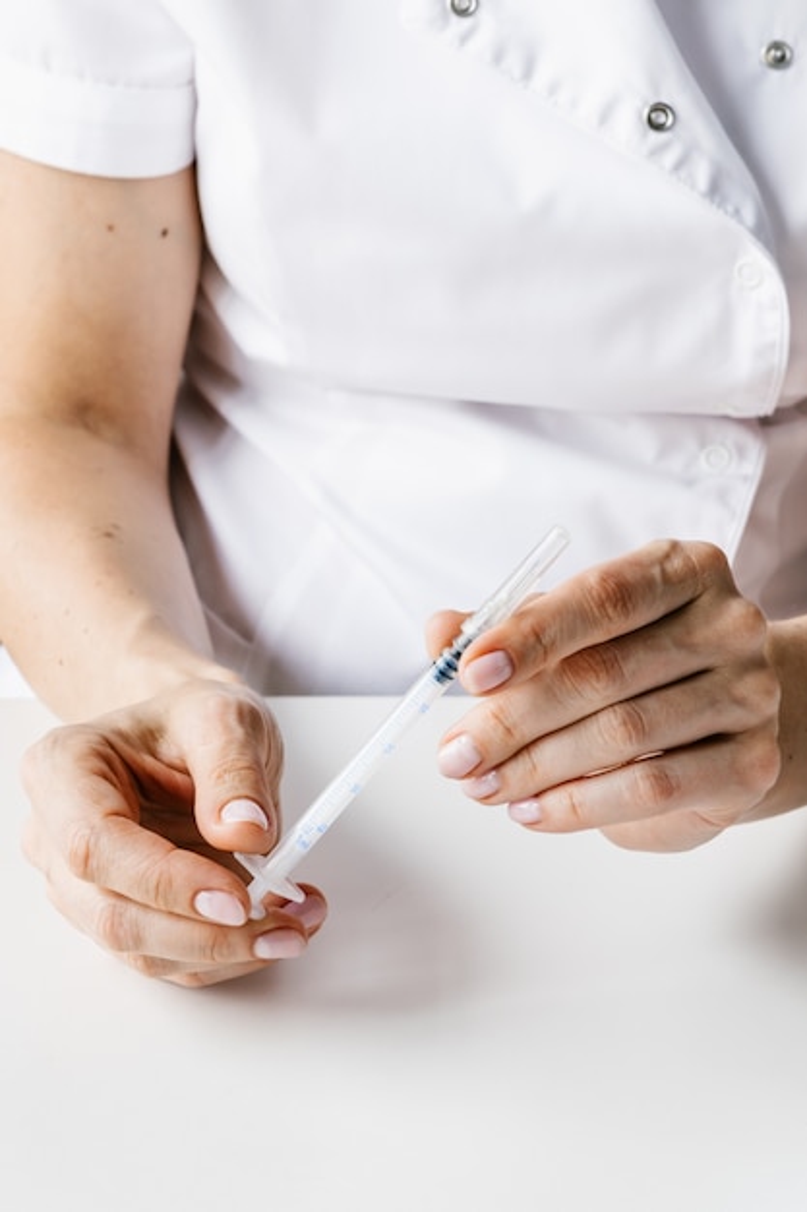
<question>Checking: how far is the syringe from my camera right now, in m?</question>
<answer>roughly 0.655 m</answer>
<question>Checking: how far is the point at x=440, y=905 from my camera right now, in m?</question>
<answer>roughly 0.699 m</answer>
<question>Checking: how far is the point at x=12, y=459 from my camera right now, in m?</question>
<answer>roughly 0.823 m</answer>
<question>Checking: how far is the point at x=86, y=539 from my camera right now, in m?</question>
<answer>roughly 0.798 m</answer>
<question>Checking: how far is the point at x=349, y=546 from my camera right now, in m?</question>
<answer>roughly 0.862 m</answer>
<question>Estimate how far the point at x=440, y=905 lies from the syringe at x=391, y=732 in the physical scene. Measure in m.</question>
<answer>roughly 0.067 m</answer>
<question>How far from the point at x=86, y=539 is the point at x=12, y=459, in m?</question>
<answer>roughly 0.044 m</answer>
